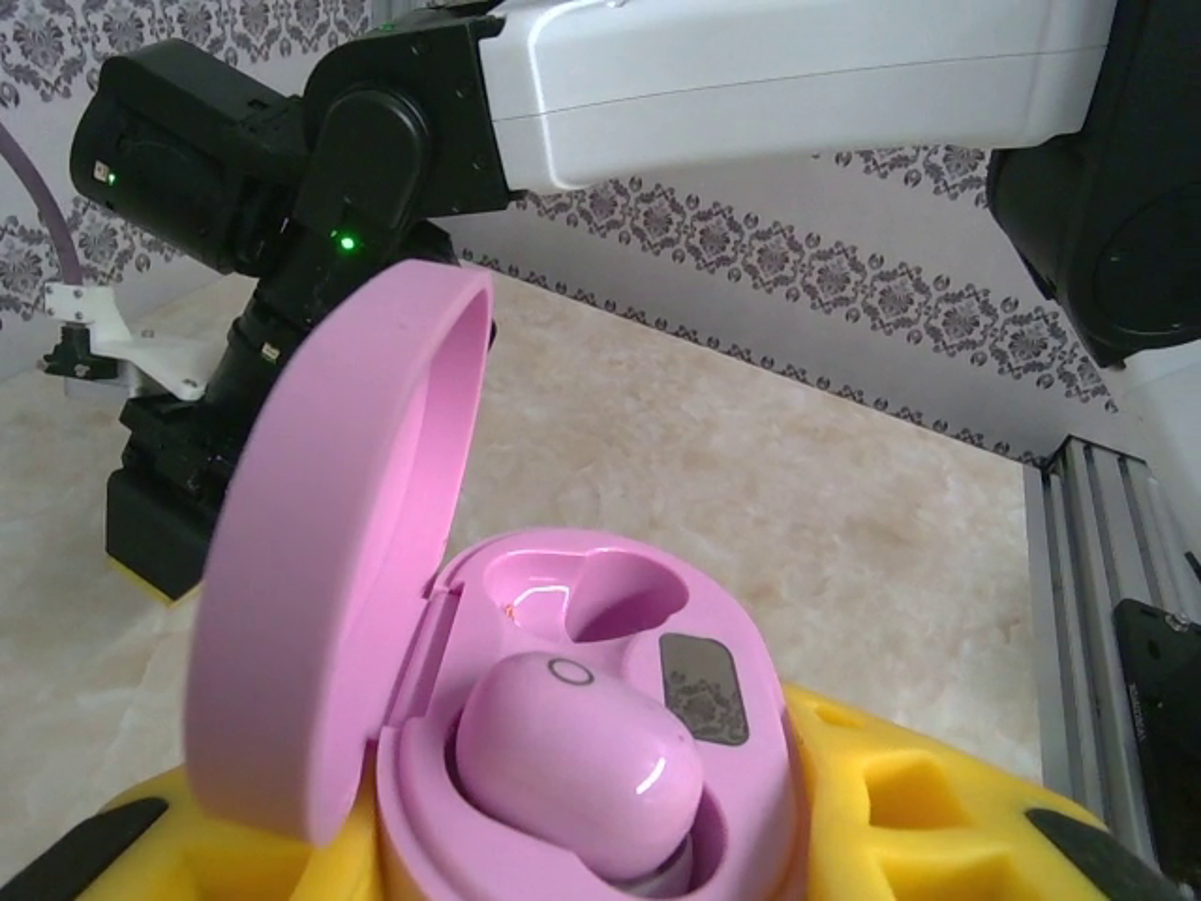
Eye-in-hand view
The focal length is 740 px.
(1) If someone viewed this photo upside down, would the earbud at [569, 755] look higher than the lid at [327, 549] to them?
Solution: Yes
(2) If the lid at [327, 549] is dragged toward the earbud at [569, 755], which side of the lid at [327, 549] trails, right or left?
Solution: Left
(3) If the image is given a quarter turn counterclockwise, would the lid at [327, 549] end up above or below the earbud at [569, 755]?
Solution: Below
